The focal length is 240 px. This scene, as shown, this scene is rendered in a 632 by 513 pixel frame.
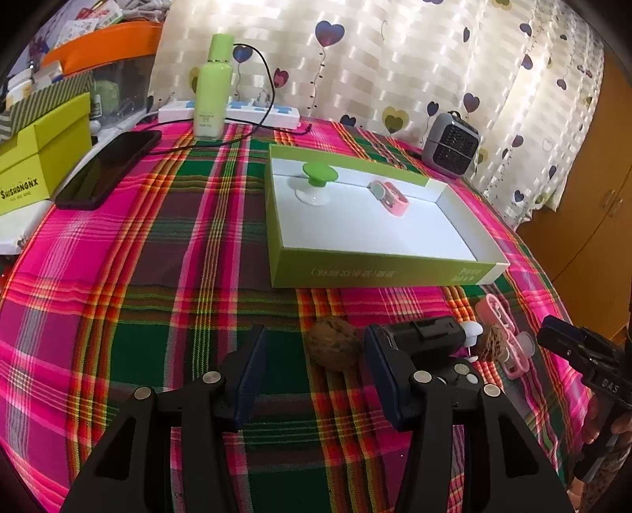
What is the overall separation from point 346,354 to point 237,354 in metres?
0.053

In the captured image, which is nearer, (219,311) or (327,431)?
(327,431)

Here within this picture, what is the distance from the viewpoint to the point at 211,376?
0.075 metres

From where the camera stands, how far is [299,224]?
19.6cm

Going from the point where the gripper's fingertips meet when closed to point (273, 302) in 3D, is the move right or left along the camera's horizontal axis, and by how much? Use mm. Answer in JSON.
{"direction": "left", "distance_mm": 25}

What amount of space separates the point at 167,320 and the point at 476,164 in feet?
2.636

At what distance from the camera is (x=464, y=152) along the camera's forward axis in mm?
398

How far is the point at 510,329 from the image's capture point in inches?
6.57

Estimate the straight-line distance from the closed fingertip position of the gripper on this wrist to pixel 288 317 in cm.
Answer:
1.9

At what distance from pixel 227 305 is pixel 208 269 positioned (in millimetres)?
30

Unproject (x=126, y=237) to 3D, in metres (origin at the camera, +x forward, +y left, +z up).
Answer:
(0.142, 0.143, 0.023)

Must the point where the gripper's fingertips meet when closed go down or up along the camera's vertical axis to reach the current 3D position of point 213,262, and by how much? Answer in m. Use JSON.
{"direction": "up", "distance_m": 0.038}

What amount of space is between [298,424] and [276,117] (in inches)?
16.31

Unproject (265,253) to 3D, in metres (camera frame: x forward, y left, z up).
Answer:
(0.167, 0.035, 0.011)

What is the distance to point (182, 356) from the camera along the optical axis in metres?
0.106

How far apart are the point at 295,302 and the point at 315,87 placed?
0.507 metres

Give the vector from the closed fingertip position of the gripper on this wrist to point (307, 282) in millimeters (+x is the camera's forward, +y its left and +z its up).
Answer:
(21, 5, 26)

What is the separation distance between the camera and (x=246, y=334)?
0.413 ft

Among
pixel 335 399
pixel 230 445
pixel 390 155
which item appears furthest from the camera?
pixel 390 155

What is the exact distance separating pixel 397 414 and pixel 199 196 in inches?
8.30

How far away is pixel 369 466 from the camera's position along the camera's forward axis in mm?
91

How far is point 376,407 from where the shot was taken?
0.115 meters

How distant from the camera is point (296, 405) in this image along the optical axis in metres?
0.107

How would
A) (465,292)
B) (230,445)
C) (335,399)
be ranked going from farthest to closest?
(465,292)
(335,399)
(230,445)

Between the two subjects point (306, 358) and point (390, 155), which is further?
point (390, 155)

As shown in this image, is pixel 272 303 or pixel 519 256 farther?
pixel 519 256

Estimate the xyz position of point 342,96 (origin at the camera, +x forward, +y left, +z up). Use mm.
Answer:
(449, -61, 389)
